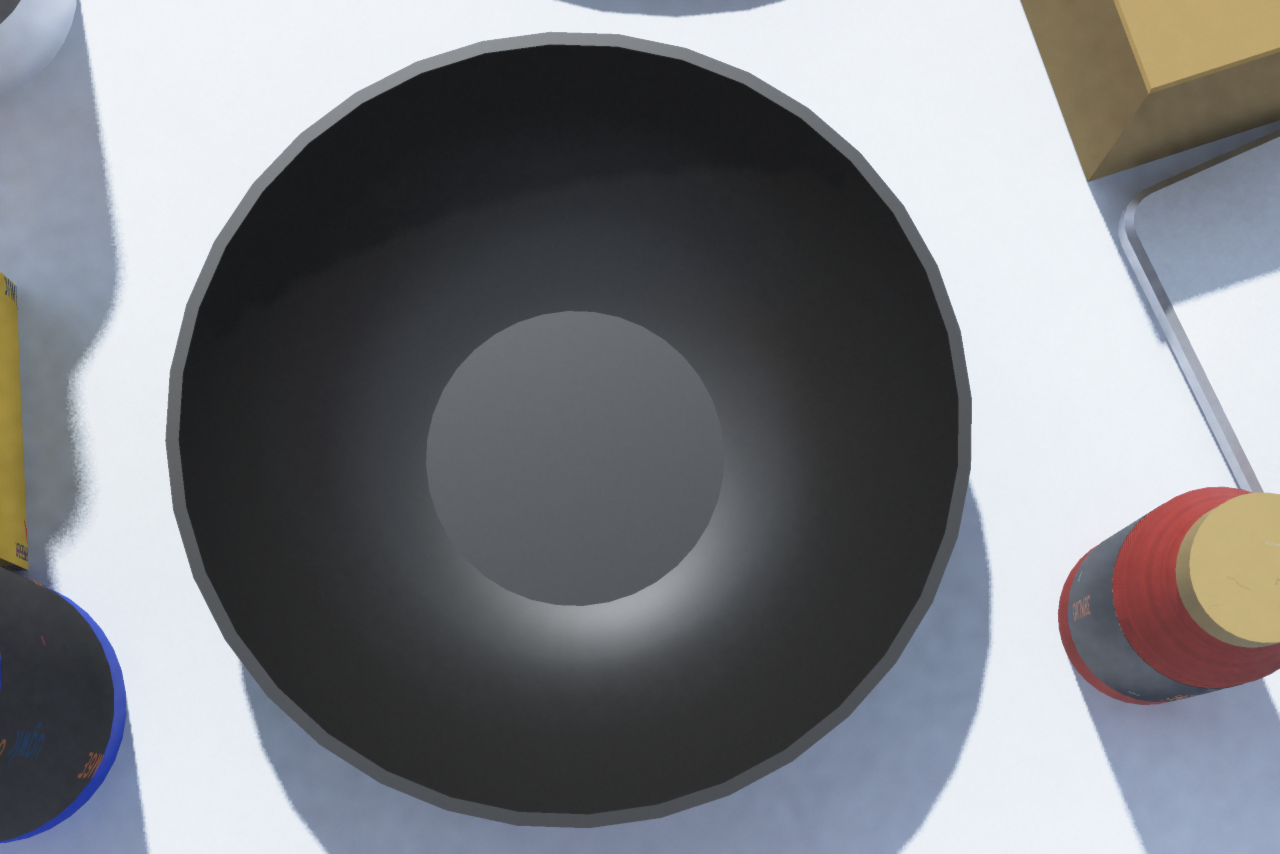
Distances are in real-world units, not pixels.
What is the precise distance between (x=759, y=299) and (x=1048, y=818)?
144 mm

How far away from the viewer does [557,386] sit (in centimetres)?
62.4

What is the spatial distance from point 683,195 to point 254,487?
0.410ft

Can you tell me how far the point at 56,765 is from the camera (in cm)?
55.7

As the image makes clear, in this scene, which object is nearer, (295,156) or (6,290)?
(295,156)

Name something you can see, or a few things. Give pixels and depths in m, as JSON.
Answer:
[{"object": "bowl", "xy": [569, 429], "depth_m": 0.623}]

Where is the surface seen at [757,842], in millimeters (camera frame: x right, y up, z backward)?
(28, -101, -611)

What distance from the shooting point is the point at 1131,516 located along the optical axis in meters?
0.624

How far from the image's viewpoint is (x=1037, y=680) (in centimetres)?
61.7

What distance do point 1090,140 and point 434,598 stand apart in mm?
196

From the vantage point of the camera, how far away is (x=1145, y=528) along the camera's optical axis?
0.536m

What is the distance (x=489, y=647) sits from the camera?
61.0 cm

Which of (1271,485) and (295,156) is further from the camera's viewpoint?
(1271,485)

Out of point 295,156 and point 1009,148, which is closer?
point 295,156

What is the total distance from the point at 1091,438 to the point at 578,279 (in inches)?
5.25

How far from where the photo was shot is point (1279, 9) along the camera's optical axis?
0.563 m

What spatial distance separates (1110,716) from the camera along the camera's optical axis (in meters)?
0.616

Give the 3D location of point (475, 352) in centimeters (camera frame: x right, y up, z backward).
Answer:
(-4.1, 1.8, -62.6)
